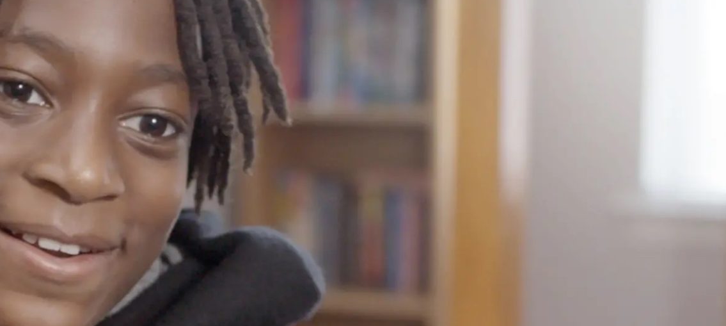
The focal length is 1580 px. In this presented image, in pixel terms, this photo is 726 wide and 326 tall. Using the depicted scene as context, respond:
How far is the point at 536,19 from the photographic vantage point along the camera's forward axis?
9.75ft

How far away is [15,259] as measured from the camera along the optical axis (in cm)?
73

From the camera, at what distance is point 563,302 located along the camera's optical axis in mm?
3000

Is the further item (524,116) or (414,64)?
(414,64)

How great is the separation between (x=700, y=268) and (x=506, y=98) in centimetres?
118

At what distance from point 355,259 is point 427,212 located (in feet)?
0.52

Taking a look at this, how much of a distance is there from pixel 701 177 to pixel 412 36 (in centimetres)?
62

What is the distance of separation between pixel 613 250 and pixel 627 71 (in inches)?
12.9

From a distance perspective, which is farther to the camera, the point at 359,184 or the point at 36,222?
the point at 359,184

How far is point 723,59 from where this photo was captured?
2.92m

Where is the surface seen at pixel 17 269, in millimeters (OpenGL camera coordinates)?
(-162, -50, -731)

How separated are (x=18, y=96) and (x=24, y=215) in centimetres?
6

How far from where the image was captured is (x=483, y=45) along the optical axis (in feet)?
5.99

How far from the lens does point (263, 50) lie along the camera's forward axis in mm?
834

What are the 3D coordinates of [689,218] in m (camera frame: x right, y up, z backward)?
(0.58, -0.10, -2.88)

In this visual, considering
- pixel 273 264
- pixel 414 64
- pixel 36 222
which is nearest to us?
pixel 36 222

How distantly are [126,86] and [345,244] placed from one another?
209 cm

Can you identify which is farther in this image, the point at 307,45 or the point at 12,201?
the point at 307,45

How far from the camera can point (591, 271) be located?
2972 mm

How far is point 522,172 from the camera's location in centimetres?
195

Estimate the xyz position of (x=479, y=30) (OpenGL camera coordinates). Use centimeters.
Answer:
(13, 15, -183)

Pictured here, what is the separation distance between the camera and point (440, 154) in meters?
2.68

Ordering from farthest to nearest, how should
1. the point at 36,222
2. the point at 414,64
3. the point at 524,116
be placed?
the point at 414,64 > the point at 524,116 > the point at 36,222
